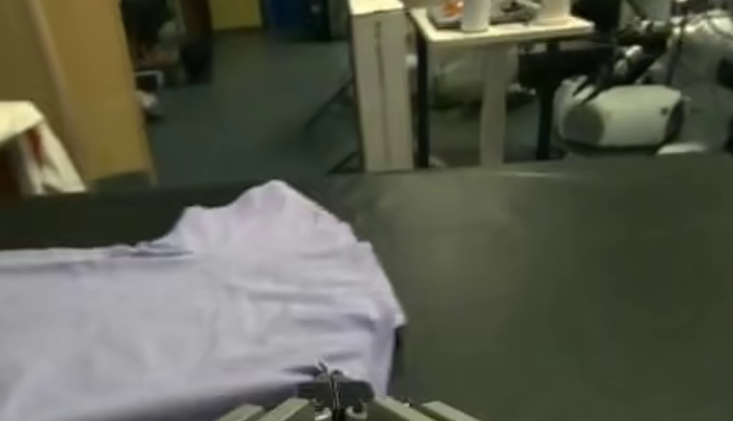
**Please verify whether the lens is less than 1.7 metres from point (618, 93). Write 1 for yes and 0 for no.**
0

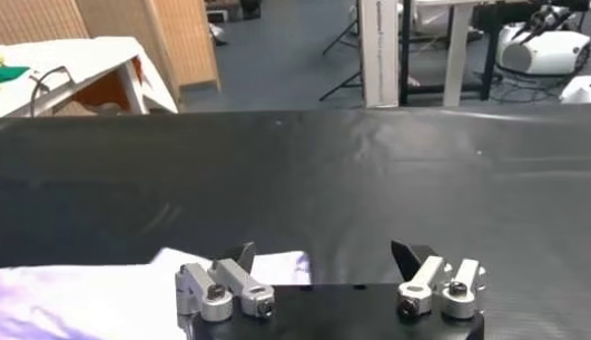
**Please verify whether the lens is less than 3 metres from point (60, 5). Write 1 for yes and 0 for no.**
1

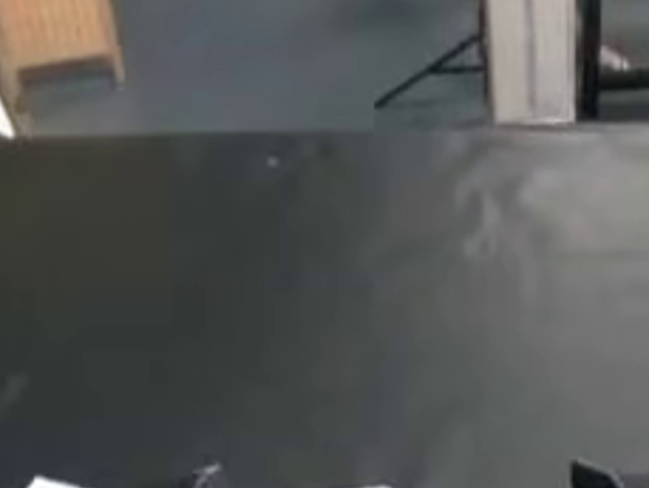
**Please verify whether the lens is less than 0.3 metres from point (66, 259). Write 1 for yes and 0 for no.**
0

